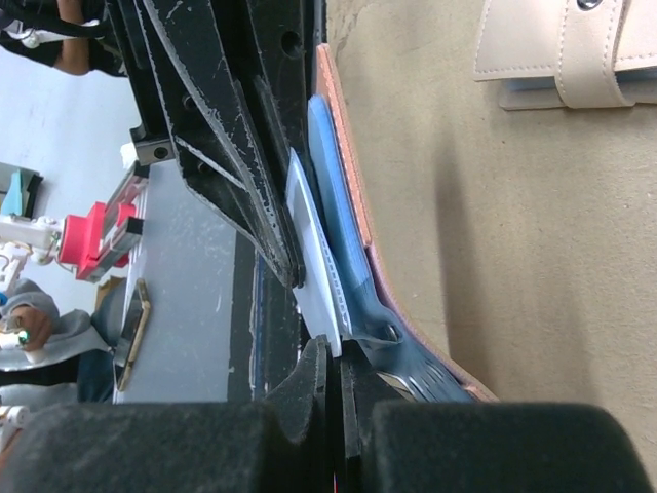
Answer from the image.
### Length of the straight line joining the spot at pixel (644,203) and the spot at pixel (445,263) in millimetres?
93 mm.

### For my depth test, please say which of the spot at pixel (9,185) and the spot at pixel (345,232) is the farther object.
The spot at pixel (9,185).

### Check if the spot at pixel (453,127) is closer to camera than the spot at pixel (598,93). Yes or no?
No.

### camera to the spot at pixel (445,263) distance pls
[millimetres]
227 mm.

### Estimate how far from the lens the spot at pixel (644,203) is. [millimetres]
155 mm.

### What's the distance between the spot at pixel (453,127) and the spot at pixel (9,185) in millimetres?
2853 mm.

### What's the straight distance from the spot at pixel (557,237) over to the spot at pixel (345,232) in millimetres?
106 mm.

